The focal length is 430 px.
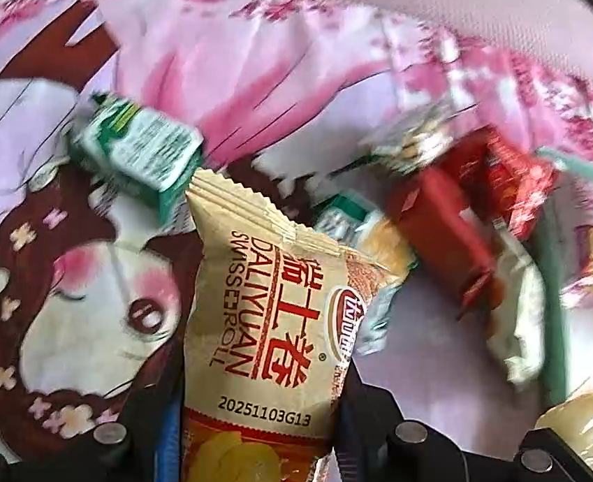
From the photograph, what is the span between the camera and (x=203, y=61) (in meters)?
0.275

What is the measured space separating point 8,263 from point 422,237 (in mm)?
214

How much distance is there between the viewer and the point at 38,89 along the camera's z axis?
23.4cm

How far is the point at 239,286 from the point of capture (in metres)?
0.098

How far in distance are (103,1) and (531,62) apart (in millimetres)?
411

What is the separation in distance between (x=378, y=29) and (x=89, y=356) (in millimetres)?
328

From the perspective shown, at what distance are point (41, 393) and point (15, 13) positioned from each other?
31.9 cm

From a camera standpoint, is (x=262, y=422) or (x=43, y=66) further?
(x=43, y=66)

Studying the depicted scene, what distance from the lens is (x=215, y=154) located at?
0.242 meters

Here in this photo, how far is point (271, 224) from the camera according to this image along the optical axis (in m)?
0.109

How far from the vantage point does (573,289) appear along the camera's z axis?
212mm

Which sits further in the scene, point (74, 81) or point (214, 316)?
point (74, 81)

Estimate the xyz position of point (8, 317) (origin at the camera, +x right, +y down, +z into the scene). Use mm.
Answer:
(-145, 39, 179)

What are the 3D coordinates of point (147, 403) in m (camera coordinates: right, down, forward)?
(-0.032, 0.036, 0.084)

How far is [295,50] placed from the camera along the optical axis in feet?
0.975

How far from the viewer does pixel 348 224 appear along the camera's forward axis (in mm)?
207

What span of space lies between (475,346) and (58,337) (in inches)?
8.51

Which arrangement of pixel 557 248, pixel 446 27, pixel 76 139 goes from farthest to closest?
pixel 446 27, pixel 557 248, pixel 76 139

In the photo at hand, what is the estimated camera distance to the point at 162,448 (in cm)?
7.4

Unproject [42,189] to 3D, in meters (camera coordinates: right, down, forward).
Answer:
(-0.142, -0.029, 0.210)

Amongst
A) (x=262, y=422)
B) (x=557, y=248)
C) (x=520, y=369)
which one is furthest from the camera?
(x=557, y=248)

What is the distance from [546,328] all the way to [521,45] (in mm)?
329

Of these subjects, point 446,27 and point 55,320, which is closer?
point 55,320
